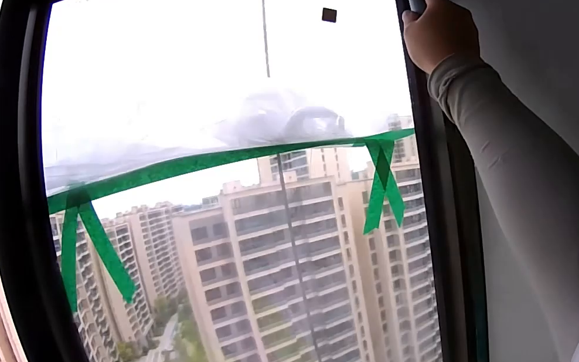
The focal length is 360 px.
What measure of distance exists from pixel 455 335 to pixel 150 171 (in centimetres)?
43.5

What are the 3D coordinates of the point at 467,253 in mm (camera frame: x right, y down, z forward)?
(220, 88, 403)

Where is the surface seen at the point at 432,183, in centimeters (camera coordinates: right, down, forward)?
(18.2, 0.2, 43.8)

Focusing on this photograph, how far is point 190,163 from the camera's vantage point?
0.382m

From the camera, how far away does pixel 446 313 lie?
0.430m

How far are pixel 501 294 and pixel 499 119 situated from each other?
0.843ft

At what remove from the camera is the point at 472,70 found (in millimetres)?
261

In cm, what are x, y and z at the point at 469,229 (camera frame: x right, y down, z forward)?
(21.8, 5.7, 40.0)

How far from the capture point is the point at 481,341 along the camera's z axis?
15.78 inches

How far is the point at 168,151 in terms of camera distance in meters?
0.411

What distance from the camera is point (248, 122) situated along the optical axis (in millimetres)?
415

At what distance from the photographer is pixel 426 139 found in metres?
0.436

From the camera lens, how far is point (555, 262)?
18.2cm

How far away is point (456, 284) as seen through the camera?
16.29 inches
